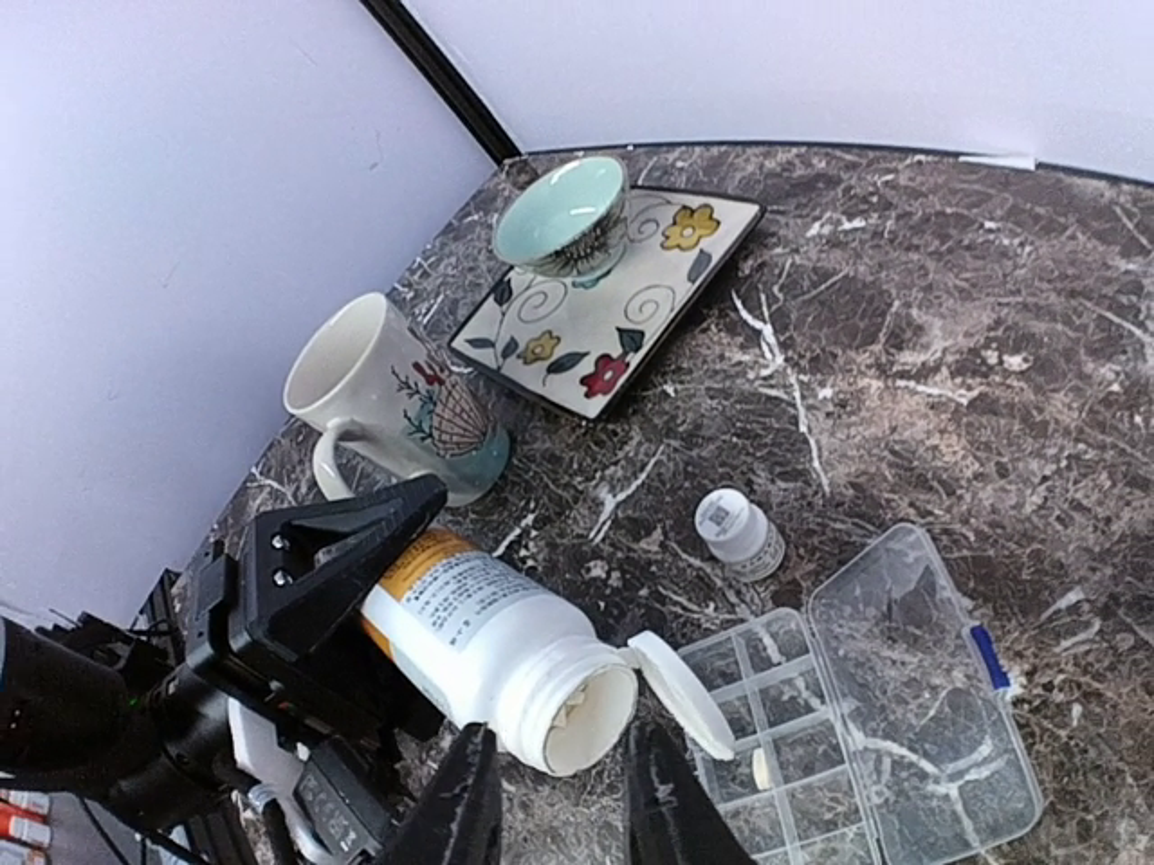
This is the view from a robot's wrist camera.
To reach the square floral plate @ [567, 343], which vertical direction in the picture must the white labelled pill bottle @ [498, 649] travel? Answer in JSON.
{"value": "up"}
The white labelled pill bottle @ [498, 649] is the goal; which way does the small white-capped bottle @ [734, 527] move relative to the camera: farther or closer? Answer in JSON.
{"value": "closer"}
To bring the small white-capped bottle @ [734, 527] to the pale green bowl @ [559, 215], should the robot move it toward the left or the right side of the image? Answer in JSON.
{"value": "left"}
